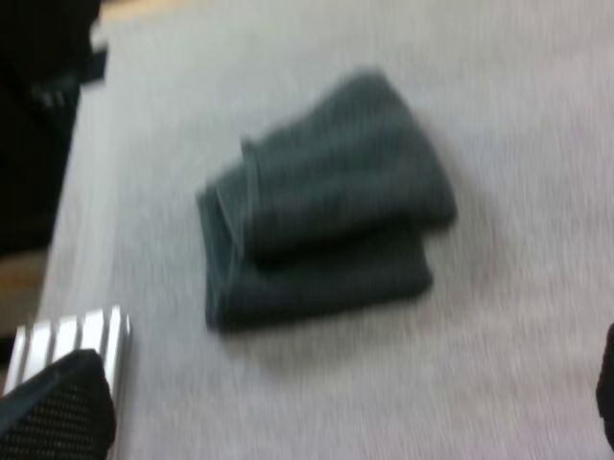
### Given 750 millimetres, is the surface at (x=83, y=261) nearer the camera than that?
yep

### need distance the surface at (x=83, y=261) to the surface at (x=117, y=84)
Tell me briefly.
approx 218 millimetres

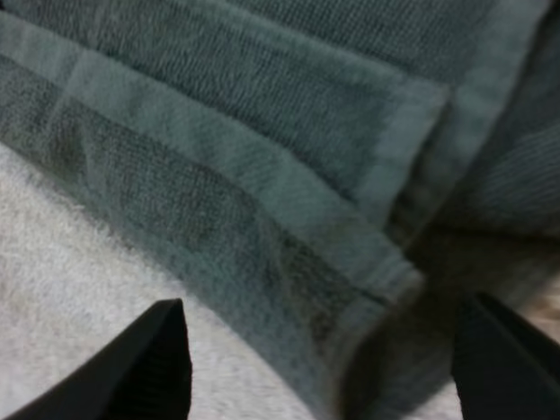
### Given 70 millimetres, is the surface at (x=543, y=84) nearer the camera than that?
nope

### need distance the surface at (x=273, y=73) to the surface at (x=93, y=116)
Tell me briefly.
approx 73 millimetres

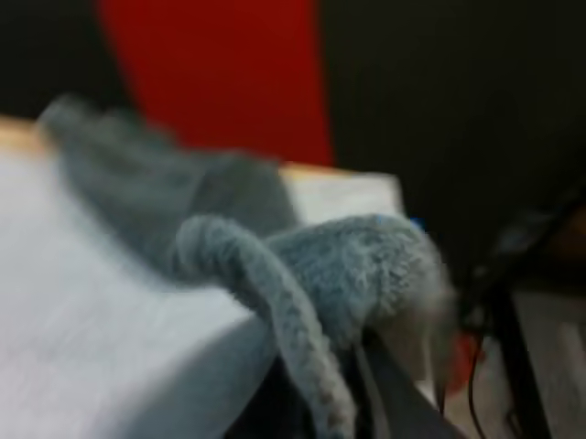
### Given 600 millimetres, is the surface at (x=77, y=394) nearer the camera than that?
yep

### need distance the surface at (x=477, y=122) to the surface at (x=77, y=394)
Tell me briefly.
approx 687 millimetres

